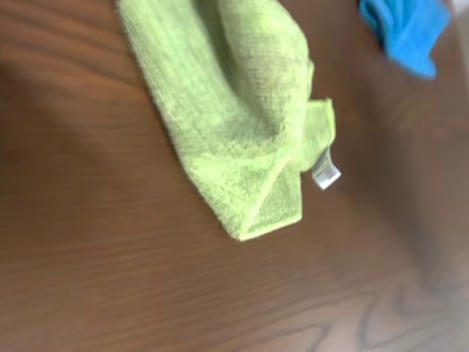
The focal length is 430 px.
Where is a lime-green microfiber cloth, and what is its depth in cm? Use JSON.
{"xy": [217, 42], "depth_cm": 28.6}
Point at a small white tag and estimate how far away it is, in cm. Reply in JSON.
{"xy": [324, 170], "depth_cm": 33.8}
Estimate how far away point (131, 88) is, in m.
0.253
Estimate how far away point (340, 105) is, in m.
0.435
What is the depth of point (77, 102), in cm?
22.7
